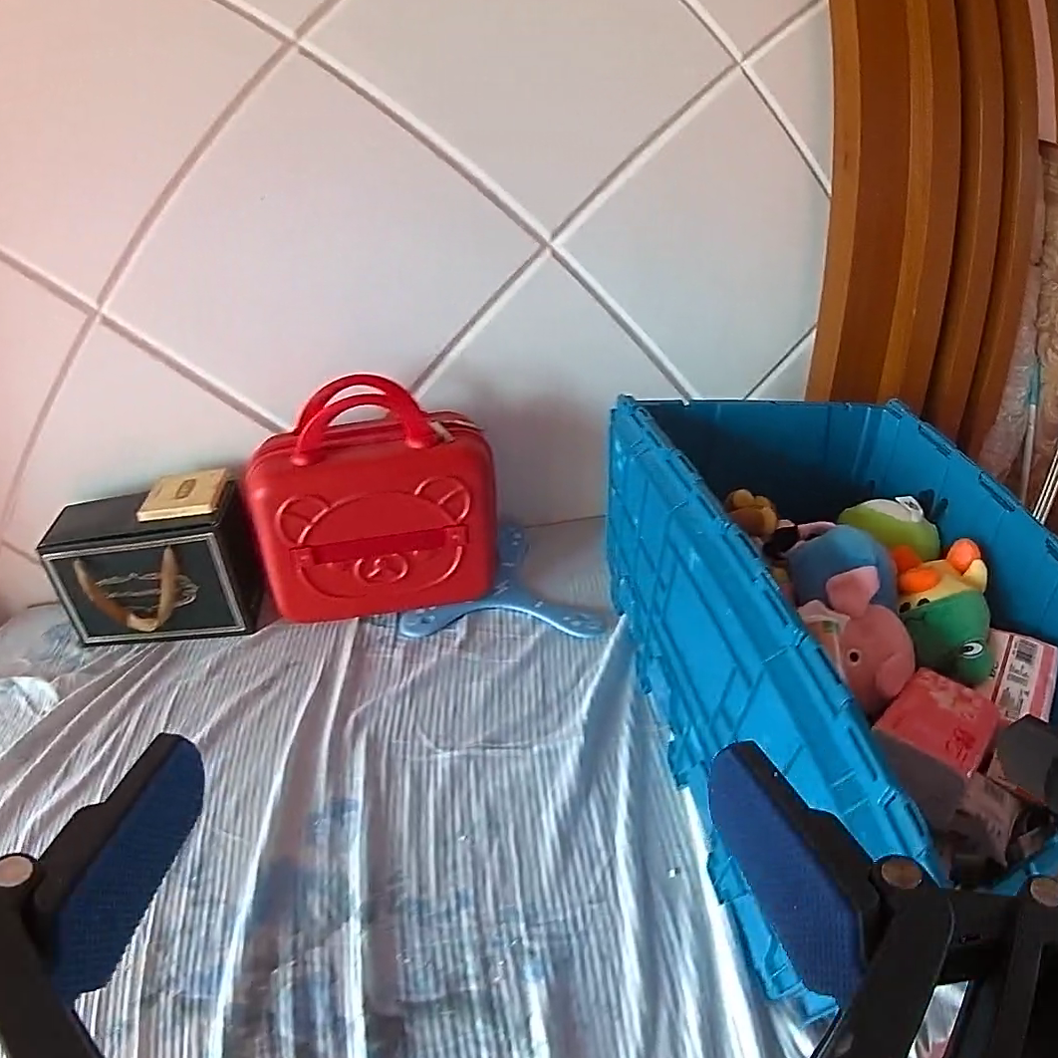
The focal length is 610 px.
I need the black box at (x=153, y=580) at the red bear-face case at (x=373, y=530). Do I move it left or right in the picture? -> right
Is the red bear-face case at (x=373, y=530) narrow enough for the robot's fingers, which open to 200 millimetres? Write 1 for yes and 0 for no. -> 0
